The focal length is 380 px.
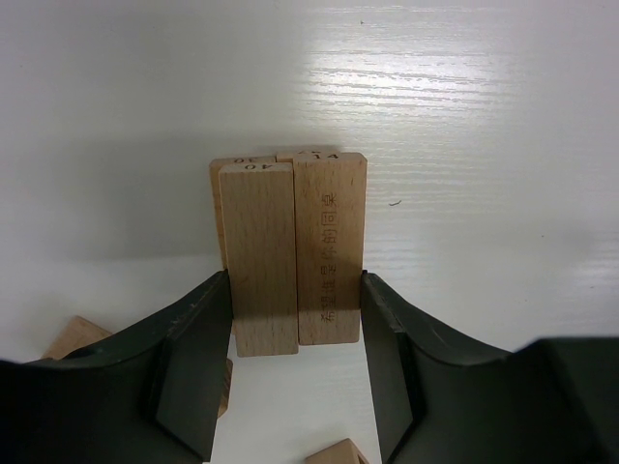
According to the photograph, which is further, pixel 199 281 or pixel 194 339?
pixel 199 281

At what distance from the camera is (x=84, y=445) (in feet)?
0.189

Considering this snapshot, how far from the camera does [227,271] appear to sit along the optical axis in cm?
14.2

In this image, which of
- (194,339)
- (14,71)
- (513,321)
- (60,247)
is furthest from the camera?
(513,321)

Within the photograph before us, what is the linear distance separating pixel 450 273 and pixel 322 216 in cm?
8.2

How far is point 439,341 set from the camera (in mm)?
78

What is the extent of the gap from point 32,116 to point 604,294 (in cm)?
27.1

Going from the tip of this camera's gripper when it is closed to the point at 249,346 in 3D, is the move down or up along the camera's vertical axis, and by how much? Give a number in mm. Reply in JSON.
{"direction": "down", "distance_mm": 27}

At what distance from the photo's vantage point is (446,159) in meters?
0.159

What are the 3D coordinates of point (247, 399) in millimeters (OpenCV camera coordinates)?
(-35, 88, 197)

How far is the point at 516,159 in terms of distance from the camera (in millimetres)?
163

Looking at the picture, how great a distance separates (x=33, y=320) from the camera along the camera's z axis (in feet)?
0.549

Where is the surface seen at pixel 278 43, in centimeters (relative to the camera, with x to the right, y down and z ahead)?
(-1.3, -6.9, 13.6)

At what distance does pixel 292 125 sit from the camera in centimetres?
14.8

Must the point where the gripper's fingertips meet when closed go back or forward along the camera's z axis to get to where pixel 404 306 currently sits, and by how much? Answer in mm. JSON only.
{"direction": "back", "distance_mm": 47}

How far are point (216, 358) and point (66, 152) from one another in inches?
3.84

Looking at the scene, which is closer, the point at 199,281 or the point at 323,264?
the point at 323,264

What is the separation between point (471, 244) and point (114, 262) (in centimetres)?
16.0

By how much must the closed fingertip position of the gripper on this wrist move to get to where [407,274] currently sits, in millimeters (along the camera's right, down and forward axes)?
(51, 1, 29)

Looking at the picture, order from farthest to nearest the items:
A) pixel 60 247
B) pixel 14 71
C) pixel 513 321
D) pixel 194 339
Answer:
pixel 513 321 → pixel 60 247 → pixel 14 71 → pixel 194 339

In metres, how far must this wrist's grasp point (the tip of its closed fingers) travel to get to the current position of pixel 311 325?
0.019

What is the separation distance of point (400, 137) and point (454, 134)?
0.023m

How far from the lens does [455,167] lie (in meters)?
0.161

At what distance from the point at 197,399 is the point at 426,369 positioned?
0.221 ft

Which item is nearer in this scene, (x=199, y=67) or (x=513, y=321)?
(x=199, y=67)

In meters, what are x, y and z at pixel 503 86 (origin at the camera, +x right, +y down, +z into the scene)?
(0.076, -0.058, 0.150)

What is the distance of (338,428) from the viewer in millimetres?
213
